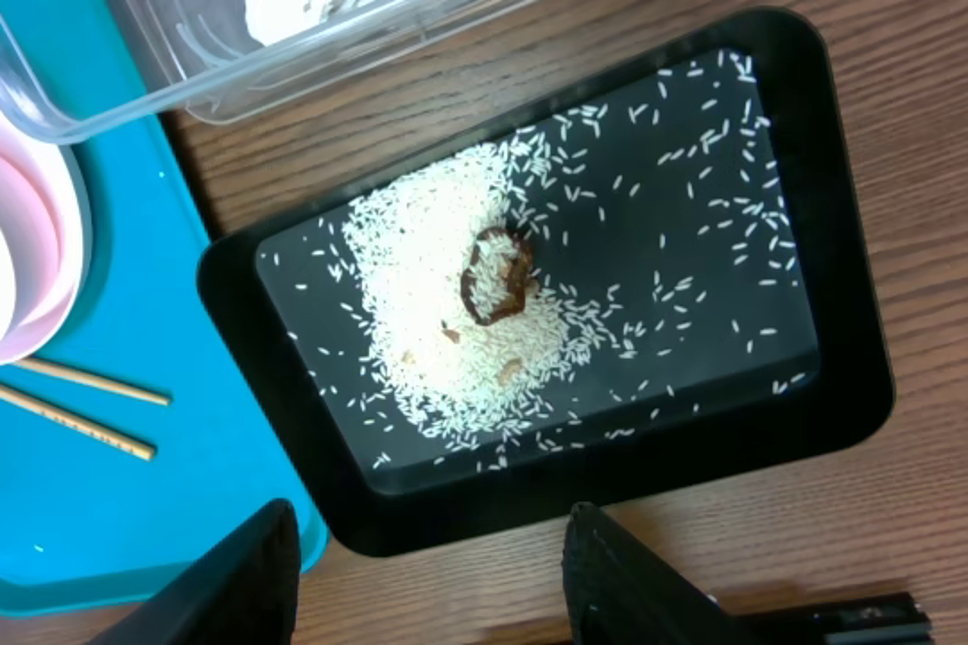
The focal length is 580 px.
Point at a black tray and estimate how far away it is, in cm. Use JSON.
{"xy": [404, 504], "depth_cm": 33.7}
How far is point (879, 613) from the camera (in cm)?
31.6
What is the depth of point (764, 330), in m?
0.277
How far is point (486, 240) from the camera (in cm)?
26.5
